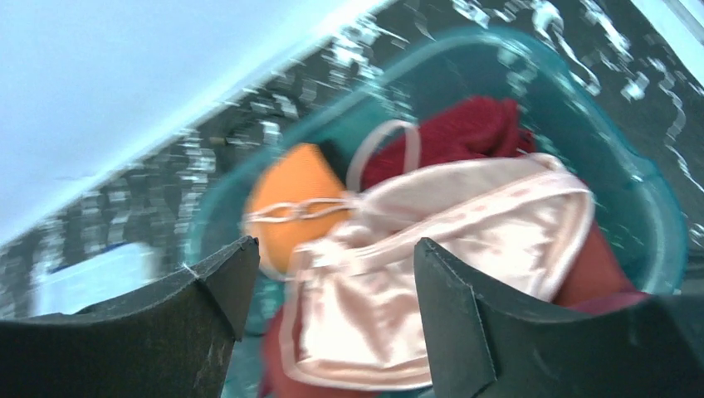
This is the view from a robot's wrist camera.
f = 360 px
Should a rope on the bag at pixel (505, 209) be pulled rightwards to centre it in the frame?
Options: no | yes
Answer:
no
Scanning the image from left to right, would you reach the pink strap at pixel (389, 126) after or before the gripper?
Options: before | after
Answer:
after
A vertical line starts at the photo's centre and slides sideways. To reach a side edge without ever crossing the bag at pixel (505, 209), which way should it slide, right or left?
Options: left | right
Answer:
left
